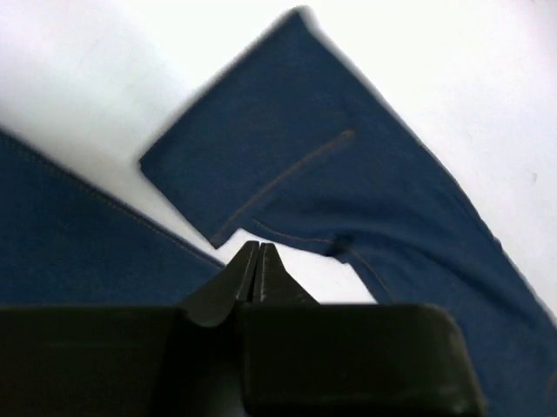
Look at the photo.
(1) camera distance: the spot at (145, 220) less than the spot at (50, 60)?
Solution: no
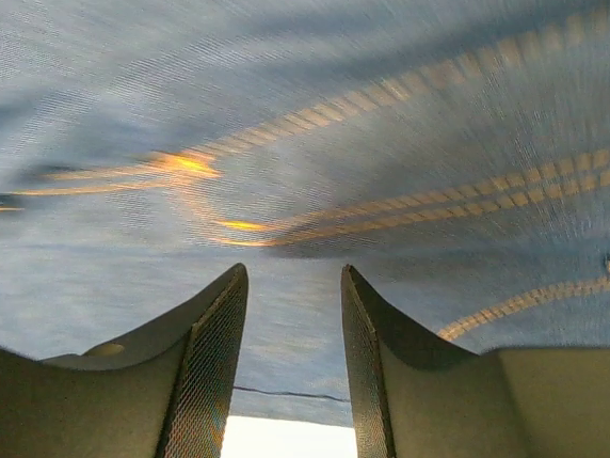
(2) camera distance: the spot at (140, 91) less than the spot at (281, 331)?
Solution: yes
